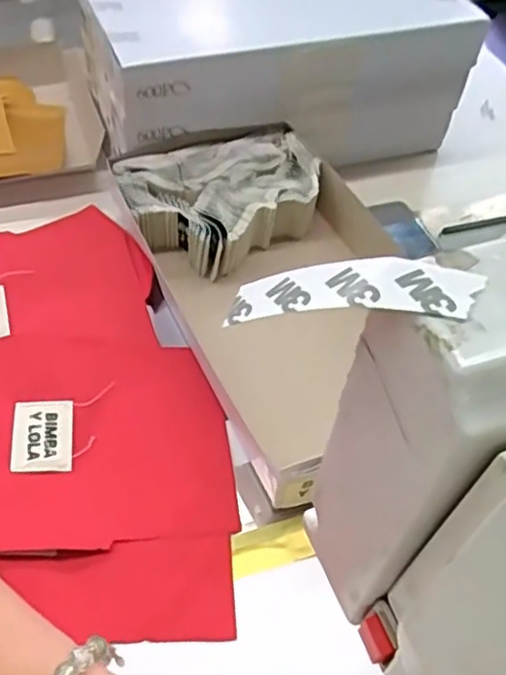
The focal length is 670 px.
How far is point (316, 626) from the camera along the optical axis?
340 millimetres

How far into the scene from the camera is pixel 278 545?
14.52 inches

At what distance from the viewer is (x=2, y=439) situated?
38.4 cm

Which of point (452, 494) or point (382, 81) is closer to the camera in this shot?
point (452, 494)

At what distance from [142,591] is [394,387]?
23.5cm

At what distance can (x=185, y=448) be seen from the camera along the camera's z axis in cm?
40.2

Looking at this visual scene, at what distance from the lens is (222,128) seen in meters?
0.576

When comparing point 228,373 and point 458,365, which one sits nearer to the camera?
point 458,365

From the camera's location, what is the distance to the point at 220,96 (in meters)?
0.556

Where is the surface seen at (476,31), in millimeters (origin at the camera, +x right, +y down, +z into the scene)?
(181, -248, 594)

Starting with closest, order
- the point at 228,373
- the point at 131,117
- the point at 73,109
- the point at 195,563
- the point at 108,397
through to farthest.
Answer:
1. the point at 195,563
2. the point at 108,397
3. the point at 228,373
4. the point at 131,117
5. the point at 73,109

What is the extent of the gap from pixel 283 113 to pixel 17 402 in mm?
335

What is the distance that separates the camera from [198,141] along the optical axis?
1.878ft

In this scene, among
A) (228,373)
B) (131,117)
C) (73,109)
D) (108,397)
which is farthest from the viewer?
(73,109)

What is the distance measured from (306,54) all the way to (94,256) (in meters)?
0.225

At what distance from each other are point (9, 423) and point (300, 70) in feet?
1.158

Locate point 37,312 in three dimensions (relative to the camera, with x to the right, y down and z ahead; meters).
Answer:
(-0.150, -0.017, 0.456)

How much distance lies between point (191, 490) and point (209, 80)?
1.088ft

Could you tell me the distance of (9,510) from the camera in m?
0.355

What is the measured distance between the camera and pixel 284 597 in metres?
0.349

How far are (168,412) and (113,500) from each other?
72 mm

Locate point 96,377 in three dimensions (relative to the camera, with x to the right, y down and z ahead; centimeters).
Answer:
(-10.2, 2.6, 42.8)

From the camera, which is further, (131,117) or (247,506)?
(131,117)
